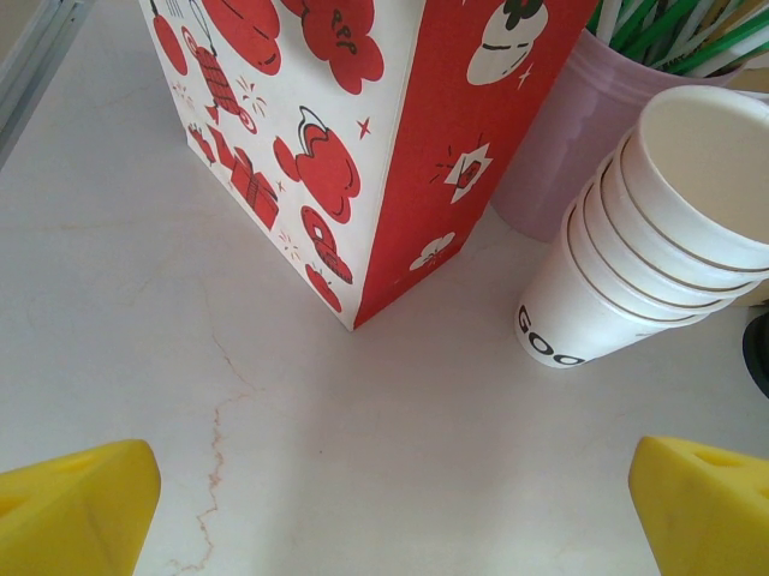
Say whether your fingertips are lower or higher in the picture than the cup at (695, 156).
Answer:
Lower.
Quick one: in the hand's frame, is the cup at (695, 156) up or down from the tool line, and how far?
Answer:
Up by 3.4 cm.
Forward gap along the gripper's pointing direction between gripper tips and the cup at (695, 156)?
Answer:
14.6 cm.
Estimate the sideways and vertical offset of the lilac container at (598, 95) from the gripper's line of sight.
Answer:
Right by 11.7 cm / up by 5.5 cm.
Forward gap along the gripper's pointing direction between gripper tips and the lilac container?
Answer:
21.7 cm.
